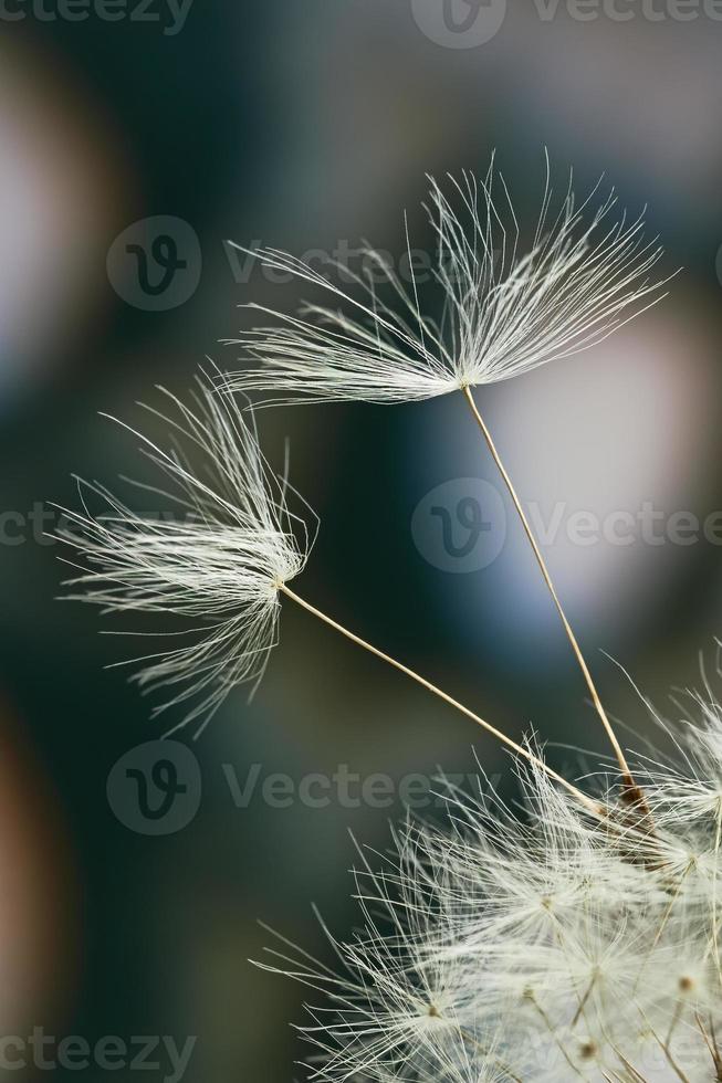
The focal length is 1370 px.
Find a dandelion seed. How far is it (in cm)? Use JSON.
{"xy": [473, 322], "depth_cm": 3.3}
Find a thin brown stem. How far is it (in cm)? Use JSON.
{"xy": [569, 632], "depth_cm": 2.8}
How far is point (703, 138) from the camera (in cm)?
3.9
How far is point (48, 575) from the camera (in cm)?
3.9
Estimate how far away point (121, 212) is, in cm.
3.9
